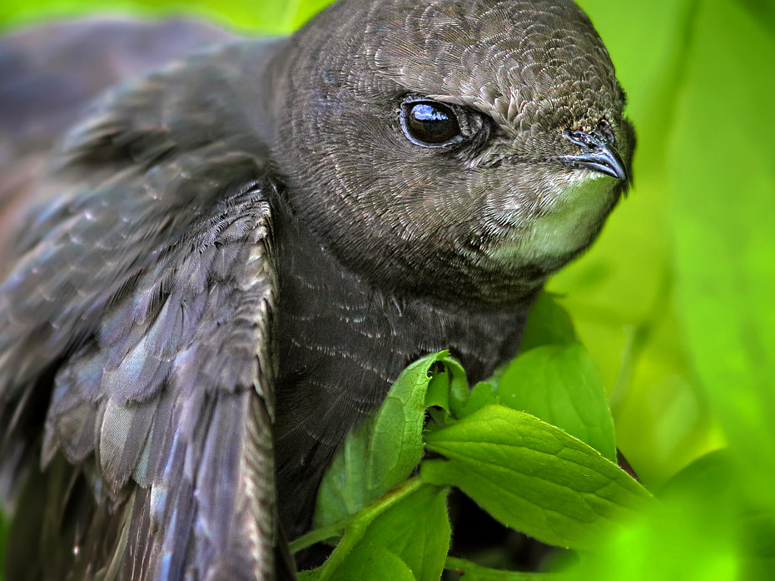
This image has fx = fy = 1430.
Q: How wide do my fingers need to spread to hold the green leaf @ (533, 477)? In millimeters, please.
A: Approximately 10 millimeters.
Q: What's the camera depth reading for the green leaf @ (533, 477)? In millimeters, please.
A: Approximately 137 millimeters.
